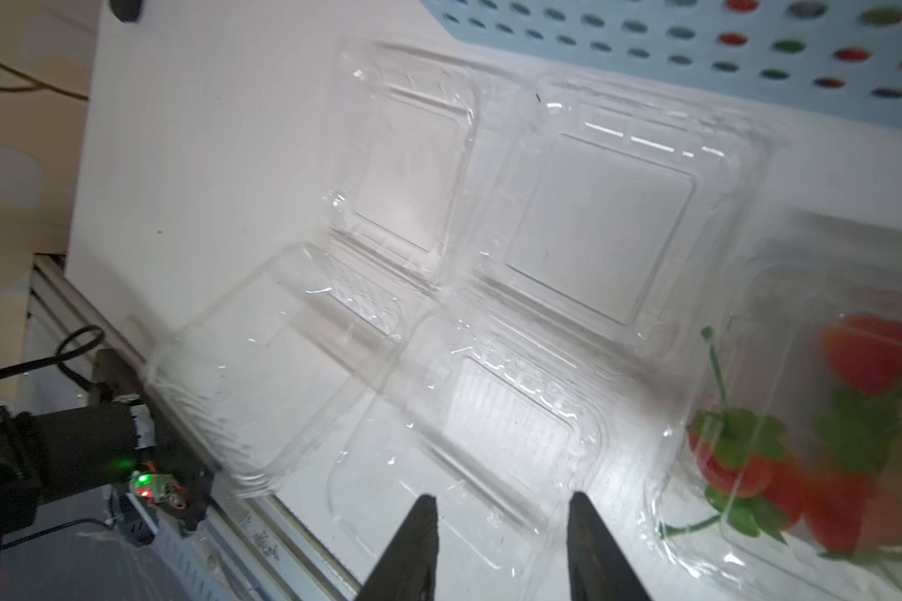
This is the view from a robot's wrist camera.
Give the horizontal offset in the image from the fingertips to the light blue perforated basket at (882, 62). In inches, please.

right by 4.1

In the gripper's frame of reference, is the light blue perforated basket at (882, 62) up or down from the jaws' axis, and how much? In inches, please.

up by 4.0

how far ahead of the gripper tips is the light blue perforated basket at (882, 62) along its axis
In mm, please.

52

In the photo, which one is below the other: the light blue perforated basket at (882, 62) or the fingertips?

the fingertips

